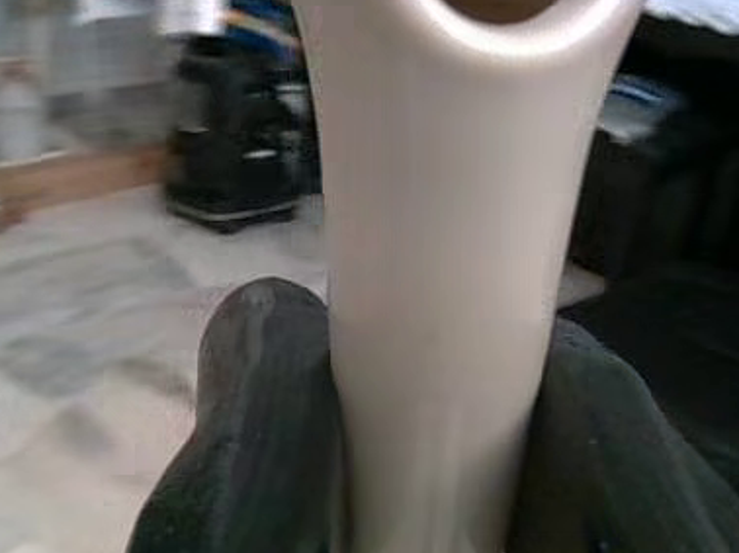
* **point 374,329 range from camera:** 7.0 centimetres
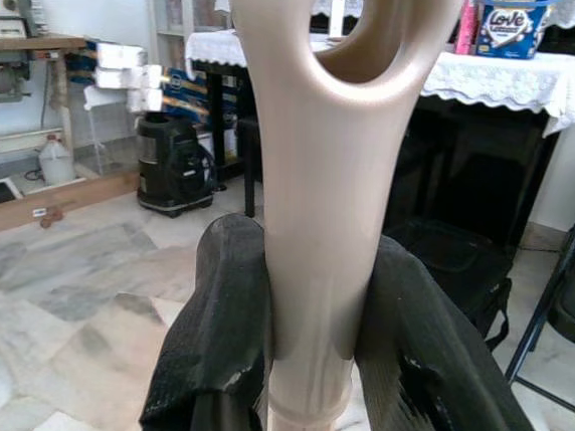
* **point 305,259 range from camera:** 6.9 centimetres
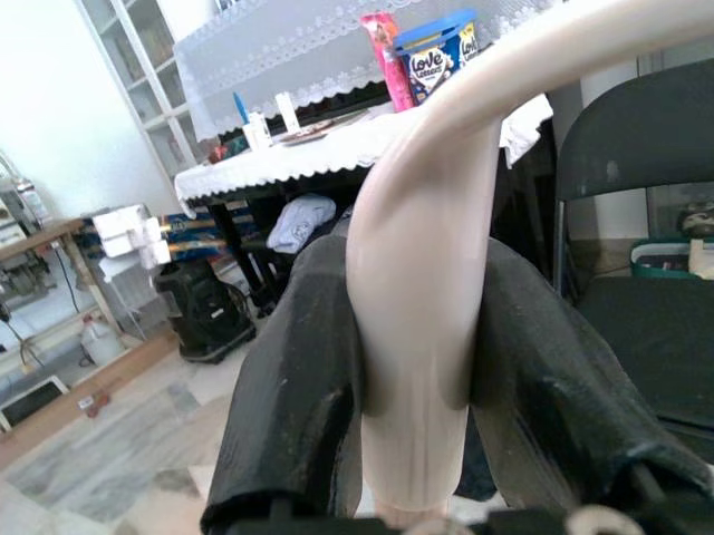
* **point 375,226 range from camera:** 6.2 centimetres
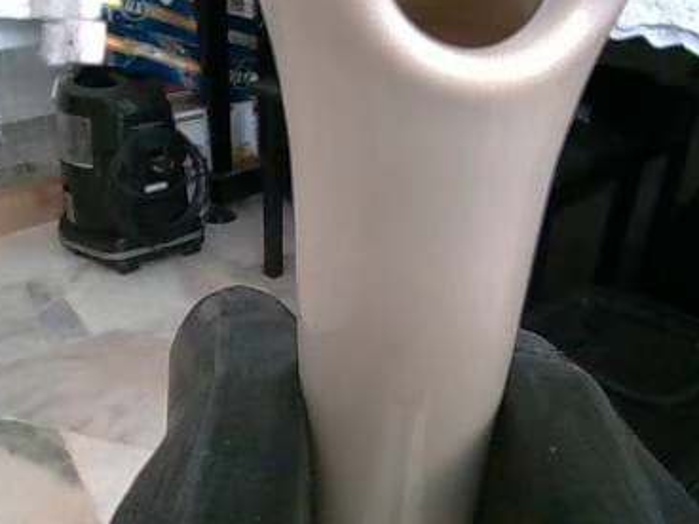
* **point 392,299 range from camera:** 6.5 centimetres
